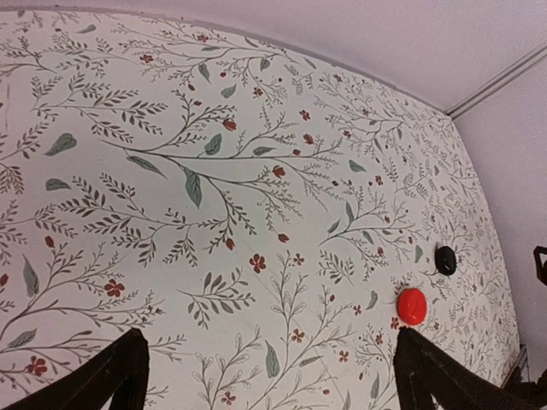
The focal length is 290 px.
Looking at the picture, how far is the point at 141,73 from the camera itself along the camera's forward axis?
0.28 metres

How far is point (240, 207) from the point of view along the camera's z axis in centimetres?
27.7

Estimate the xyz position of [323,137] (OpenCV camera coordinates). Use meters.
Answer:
(0.069, -0.085, 0.378)

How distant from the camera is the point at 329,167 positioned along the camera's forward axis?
35.9cm

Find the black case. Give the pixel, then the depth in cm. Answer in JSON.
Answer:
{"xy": [445, 260], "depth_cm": 39.4}

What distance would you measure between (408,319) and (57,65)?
501 mm

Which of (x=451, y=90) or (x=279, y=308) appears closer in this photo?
(x=279, y=308)

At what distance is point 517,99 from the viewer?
583 millimetres

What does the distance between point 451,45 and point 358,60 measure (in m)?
0.23

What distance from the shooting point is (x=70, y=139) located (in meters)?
0.21

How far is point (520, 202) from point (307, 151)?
686 millimetres

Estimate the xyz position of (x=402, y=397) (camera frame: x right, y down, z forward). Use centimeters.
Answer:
(4.6, 7.0, 8.0)

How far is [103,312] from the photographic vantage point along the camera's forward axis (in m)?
0.18

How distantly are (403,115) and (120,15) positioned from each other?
53.4cm

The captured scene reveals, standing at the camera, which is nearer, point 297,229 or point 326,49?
point 297,229

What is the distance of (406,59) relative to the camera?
0.52 meters

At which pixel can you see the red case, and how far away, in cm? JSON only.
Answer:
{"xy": [410, 306], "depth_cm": 32.3}

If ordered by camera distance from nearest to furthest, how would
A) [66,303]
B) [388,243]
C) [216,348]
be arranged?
[66,303] → [216,348] → [388,243]

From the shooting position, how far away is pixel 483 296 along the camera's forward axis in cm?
46.5
